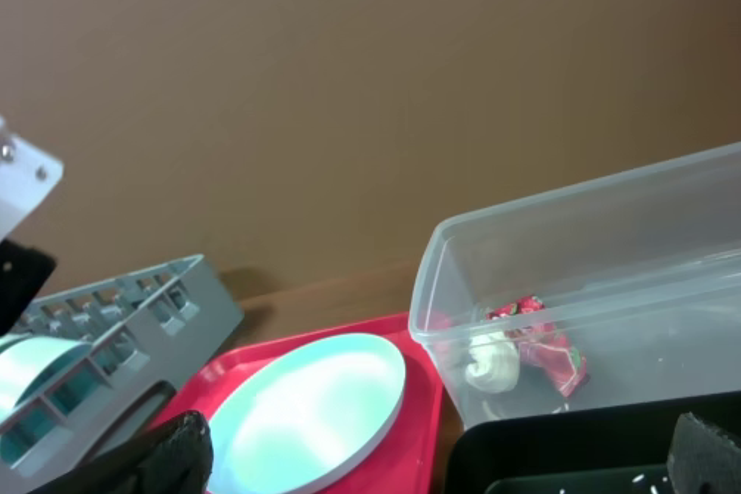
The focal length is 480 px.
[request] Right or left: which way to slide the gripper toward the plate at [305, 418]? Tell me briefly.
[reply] In this image, the plate at [305, 418] sits on the gripper's left.
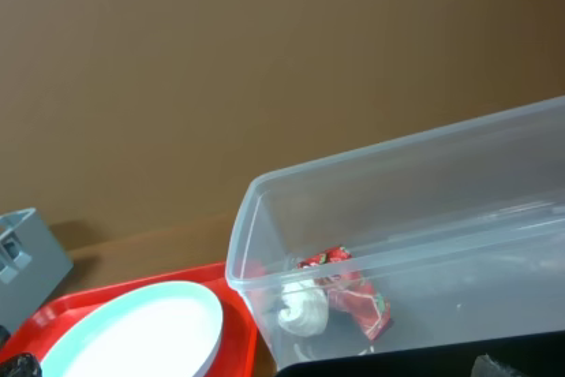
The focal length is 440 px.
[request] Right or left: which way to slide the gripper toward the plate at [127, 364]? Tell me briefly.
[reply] In this image, the plate at [127, 364] sits on the gripper's left.
